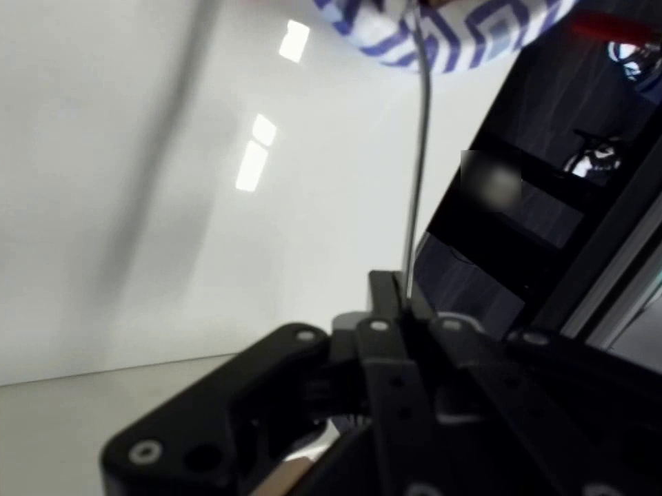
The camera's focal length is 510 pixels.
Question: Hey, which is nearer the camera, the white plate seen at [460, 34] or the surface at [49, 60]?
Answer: the surface at [49, 60]

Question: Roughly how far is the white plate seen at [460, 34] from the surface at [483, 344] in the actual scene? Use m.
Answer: ~0.113 m

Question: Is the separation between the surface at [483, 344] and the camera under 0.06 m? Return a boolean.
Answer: false

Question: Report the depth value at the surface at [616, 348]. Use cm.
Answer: ~45.0 cm

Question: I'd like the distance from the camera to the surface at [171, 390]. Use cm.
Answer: ~21.5 cm

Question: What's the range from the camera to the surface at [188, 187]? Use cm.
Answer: ~18.6 cm

